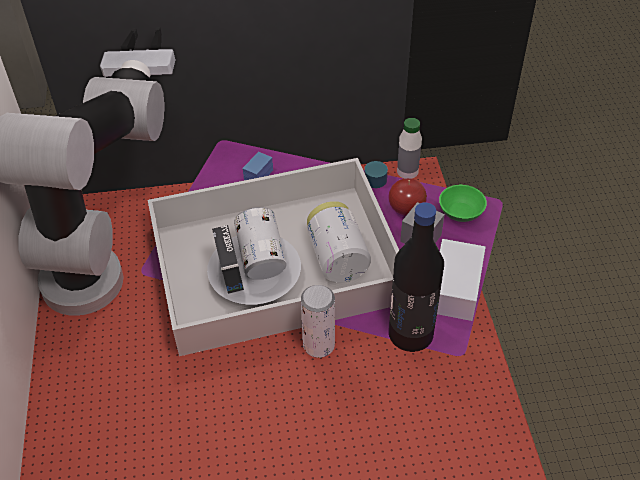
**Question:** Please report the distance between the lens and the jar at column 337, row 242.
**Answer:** 142 centimeters

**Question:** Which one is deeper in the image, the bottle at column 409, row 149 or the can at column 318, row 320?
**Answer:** the bottle

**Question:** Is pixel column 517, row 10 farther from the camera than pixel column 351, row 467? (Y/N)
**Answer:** Y

